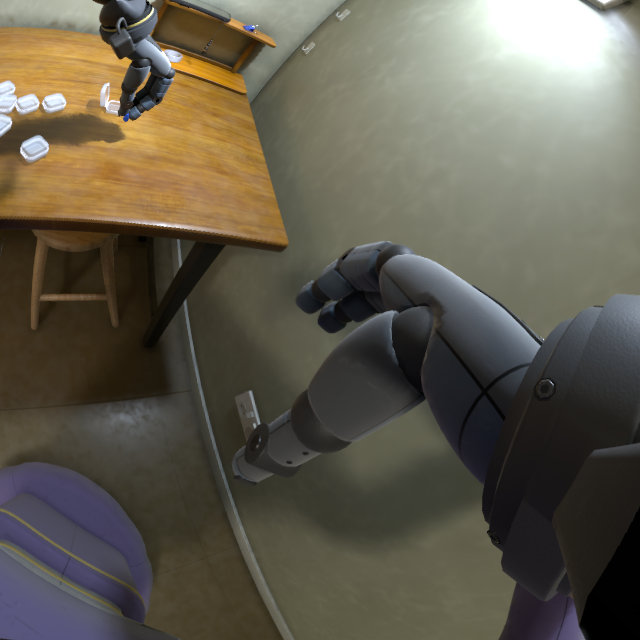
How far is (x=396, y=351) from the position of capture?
7.2 centimetres

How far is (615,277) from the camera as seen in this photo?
0.705 feet

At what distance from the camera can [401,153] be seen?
1.337ft

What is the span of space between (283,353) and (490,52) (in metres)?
0.680

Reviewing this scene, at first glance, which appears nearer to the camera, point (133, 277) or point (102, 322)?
point (102, 322)

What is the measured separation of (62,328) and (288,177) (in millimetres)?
864

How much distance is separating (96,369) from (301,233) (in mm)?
796

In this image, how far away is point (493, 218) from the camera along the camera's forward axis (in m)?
0.320

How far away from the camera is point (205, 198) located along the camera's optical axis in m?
0.391

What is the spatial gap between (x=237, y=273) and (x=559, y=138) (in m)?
0.731

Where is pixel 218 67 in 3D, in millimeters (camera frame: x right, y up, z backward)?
(-266, 661, -556)

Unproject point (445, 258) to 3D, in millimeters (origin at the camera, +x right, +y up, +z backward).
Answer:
(168, 83, -372)

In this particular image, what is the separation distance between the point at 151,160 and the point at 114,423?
0.809 metres

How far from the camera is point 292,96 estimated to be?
59.2 centimetres

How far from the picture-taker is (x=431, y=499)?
38.1cm

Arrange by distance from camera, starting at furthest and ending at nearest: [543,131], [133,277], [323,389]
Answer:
[133,277] → [543,131] → [323,389]

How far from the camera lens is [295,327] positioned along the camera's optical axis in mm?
590

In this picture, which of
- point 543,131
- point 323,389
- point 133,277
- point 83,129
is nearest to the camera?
point 323,389

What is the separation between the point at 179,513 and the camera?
770 mm

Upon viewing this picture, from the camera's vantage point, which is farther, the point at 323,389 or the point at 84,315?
the point at 84,315

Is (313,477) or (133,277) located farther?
(133,277)

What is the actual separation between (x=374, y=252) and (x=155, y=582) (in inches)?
44.57

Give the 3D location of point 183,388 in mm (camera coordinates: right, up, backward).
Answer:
(-486, -244, -974)
